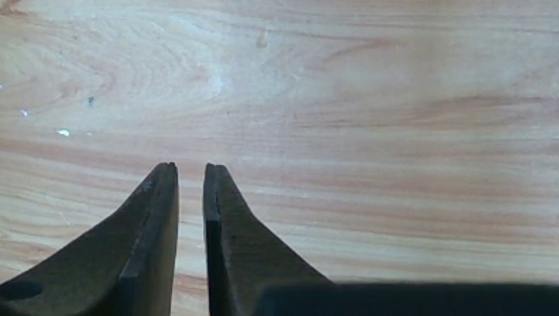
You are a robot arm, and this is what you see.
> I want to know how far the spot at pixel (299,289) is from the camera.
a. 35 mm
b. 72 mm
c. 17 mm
a
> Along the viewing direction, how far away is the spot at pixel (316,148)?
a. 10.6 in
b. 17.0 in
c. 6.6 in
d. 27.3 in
a
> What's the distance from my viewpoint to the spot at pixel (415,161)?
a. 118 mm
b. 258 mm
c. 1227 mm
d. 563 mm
b
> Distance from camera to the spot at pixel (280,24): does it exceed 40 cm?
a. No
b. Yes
a
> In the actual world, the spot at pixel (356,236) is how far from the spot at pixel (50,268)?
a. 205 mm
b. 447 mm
a
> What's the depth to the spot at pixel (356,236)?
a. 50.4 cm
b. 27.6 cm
b
